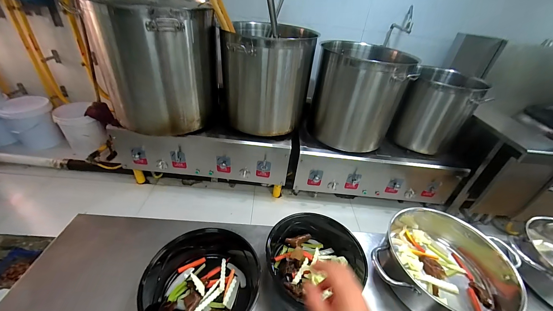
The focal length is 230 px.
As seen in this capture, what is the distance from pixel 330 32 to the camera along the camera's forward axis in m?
2.19

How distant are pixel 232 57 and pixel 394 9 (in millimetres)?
1600

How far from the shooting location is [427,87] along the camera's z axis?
5.479 ft

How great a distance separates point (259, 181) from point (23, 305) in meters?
1.41

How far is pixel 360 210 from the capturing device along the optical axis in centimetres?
198.4

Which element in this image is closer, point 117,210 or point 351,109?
point 351,109

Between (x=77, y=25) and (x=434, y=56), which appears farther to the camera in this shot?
(x=434, y=56)

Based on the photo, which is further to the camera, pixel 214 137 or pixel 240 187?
pixel 240 187

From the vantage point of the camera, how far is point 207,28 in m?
1.44

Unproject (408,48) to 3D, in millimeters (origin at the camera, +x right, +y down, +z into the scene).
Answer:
(1244, -1018, 2221)

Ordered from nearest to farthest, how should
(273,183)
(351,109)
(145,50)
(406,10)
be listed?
(145,50), (351,109), (273,183), (406,10)

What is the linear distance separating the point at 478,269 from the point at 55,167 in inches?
115.50

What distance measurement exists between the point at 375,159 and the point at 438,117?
1.850ft

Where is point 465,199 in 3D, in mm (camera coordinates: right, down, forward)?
(1476, 345, 1838)

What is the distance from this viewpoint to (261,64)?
149.6 cm

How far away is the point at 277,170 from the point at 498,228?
1.93 metres

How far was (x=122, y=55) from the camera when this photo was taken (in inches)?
52.99

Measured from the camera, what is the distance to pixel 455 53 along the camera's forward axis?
2.13 meters

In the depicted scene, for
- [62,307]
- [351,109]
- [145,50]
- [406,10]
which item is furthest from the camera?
[406,10]

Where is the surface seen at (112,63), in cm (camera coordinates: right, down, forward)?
(-94.9, -53.4, 135.7)

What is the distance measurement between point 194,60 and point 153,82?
0.955ft

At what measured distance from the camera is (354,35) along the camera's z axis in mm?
2218

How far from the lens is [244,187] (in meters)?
2.14
